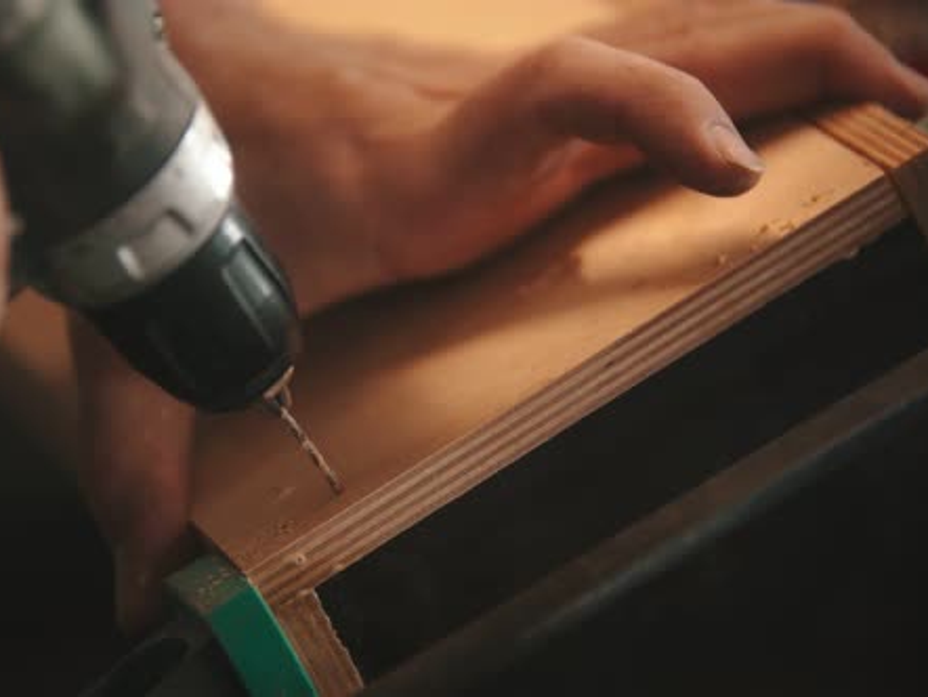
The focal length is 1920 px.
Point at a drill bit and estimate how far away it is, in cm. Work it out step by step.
Location: (301, 435)
Opposite edges: (273, 393), (341, 492)
Size in the image = sqrt((341 - 273)**2 + (492 - 393)**2) = 120 px
True size ~ 3.3 cm
Distance from the camera = focal length * true size / size in the image = 1920 * 3.3 / 120 = 52.8 cm
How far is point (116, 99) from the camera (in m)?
0.445
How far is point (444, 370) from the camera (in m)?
0.554
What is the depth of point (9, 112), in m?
0.430
